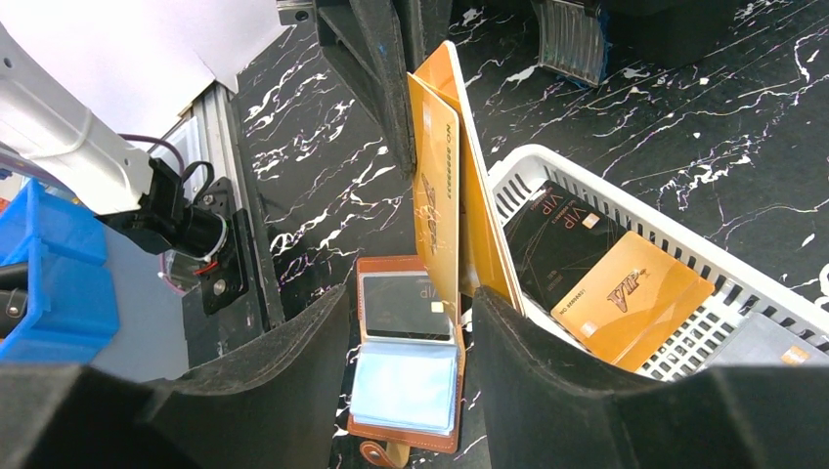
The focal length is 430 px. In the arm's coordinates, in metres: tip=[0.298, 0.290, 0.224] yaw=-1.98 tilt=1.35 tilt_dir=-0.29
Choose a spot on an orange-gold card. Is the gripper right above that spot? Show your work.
Orange-gold card: at (436, 119)
Spot straight below the gripper: (438, 310)
Offset right in the image ≈ 0.025 m
Offset up in the image ≈ 0.046 m
Image right, in the arm's axes = (cos(yaw), sin(yaw)) = (cos(-1.98), sin(-1.98)) = (-0.398, -0.917)
Image up, in the arm's axes = (-sin(yaw), cos(yaw)) = (0.917, -0.398)
Move = offset right · image right + offset up · image up = 0.025 · (-0.398, -0.917) + 0.046 · (0.917, -0.398) = (0.032, -0.041) m
Target = tip + move = (0.298, 0.290) + (0.032, -0.041) = (0.330, 0.249) m
Distance to move = √(0.032² + (-0.041)²) = 0.052 m
Lined up (within 0.02 m)? 0.052 ≥ 0.02, so no
